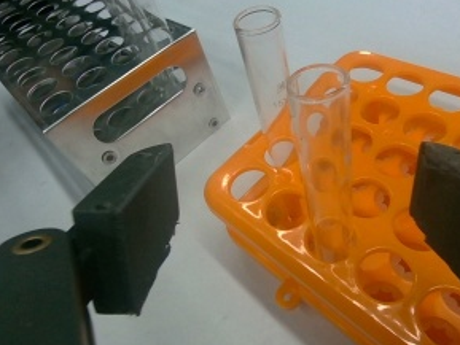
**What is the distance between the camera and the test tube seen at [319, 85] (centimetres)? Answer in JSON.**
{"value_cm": 8.8}

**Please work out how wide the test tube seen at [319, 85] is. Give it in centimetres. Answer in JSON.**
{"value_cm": 1.3}

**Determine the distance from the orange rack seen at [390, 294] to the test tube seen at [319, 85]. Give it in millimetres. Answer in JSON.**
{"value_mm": 74}

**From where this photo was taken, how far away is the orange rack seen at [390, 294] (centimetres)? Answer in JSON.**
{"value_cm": 11.4}

